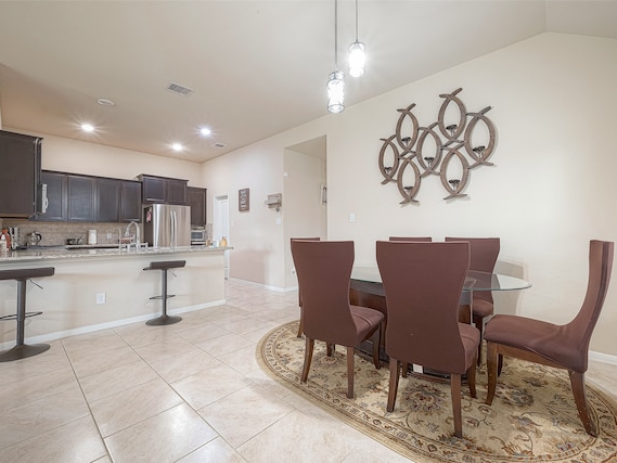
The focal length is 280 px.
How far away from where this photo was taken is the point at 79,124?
4.68m

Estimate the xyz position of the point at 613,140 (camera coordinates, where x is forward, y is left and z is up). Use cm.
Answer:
(232, -253, 76)

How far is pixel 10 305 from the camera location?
268 centimetres

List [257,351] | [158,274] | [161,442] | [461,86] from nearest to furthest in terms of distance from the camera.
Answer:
[161,442] < [257,351] < [461,86] < [158,274]

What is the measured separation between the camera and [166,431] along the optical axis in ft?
5.10

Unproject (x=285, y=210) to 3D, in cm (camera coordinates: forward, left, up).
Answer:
(518, 42, 38)

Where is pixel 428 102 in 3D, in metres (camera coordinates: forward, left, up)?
(3.33, -1.43, 1.53)

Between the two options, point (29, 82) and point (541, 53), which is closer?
point (541, 53)

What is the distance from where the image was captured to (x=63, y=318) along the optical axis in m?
2.96

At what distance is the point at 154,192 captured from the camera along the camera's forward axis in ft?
20.0

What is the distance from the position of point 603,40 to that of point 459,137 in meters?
1.23

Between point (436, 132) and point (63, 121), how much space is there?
5682 mm

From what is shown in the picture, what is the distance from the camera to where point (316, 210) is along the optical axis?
19.0 ft

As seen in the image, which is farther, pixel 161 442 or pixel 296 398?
pixel 296 398

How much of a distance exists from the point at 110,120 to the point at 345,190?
398cm

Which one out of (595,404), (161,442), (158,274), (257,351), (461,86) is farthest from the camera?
(158,274)

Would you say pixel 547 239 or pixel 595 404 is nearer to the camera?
pixel 595 404

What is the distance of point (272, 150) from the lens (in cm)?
542

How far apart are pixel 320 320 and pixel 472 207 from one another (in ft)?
7.16

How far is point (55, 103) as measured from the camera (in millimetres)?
3952

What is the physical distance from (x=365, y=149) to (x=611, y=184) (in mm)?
2469

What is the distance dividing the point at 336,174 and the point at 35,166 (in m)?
3.81

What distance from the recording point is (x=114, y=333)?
3.07 meters
